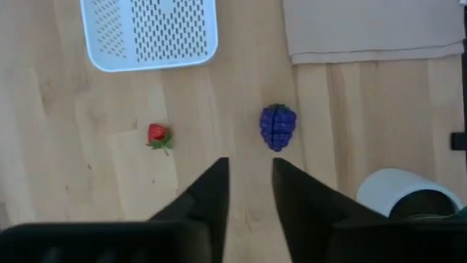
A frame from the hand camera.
> Hooking the white tupperware and towing it leftward across the picture would take it which way, away from the centre or toward the centre?
away from the centre
> Which of the white tupperware or the red strawberry at 157,134 has the larger y coordinate if y increases upward in the image?
the white tupperware
> As seen from the camera, a string stretched from the gripper to the red strawberry at 157,134 would run in which direction, left or right?
left
